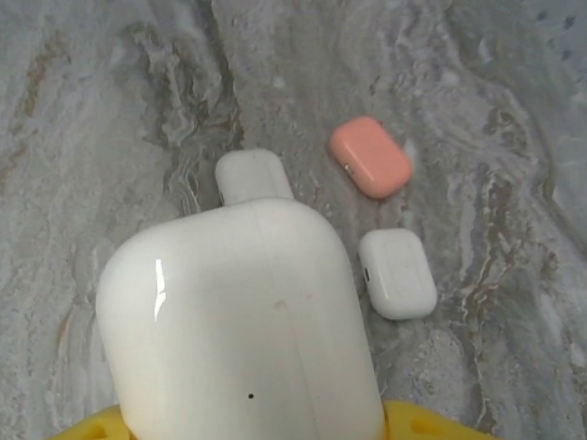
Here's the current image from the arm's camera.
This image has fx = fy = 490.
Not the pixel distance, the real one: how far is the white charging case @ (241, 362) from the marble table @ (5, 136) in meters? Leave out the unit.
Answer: 0.259
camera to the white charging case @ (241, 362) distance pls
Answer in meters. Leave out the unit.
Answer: 0.074
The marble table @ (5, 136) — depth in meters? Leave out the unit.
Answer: 0.268
